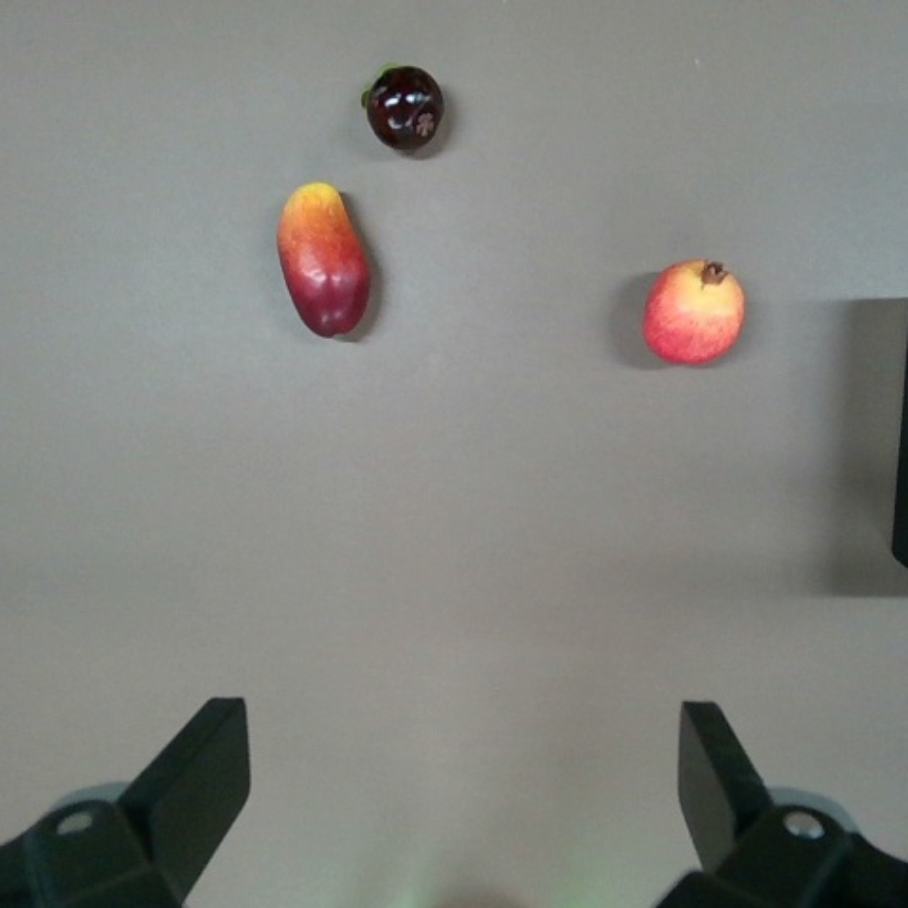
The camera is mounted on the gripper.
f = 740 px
Query: which direction should the robot hand go, and how much, to face the apple at (695, 301) straight on
No need to be exact. Tell me briefly.
Result: Move 146 millimeters to the right and 147 millimeters up.
Query: How far forward along the tool axis does the apple at (695, 301) sit relative to the gripper's fingertips? No need to be exact. Tell me briefly.
Result: Around 388 millimeters to go.
